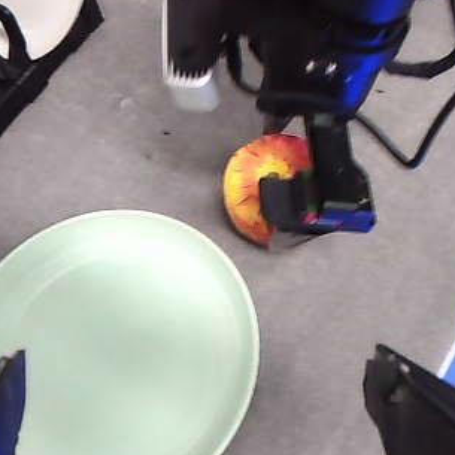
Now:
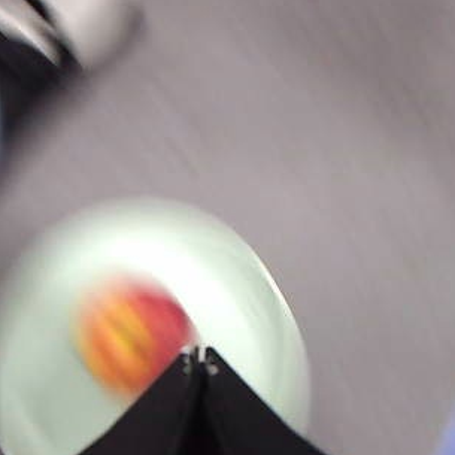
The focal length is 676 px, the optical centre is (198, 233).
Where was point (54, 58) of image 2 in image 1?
[10, 58]
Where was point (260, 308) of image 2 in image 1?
[227, 301]
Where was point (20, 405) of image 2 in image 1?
out of view
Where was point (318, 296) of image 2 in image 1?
[285, 286]
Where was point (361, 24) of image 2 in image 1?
hidden
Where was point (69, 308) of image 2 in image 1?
[36, 311]
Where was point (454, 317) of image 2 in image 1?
[421, 300]
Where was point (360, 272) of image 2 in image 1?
[326, 260]
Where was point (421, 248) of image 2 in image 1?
[387, 233]
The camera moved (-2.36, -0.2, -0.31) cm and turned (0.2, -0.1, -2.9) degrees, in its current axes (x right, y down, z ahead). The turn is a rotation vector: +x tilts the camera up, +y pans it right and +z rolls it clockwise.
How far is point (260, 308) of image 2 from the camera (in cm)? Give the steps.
Same point in image 1: (227, 301)
Lens distortion: small
Corrected for the turn = (227, 301) rotated by (-0.2, 0.1, 2.9) degrees = (225, 305)
Parallax in x = 225 - 260 = -35 px
Pixels from centre = 225 - 198 = 27 px
Depth = (focal length * move right - pixels from centre * move ahead) / parallax = (676 * (-2.36) - 27 * (-0.31)) / (-35) = (-1595.36 - (-8.37)) / (-35) = -1586.99 / (-35) = 45.3 cm
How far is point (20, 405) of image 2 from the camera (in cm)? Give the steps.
Same point in image 1: out of view, so can't triangulate
Estimated depth ≈ 44.5 cm
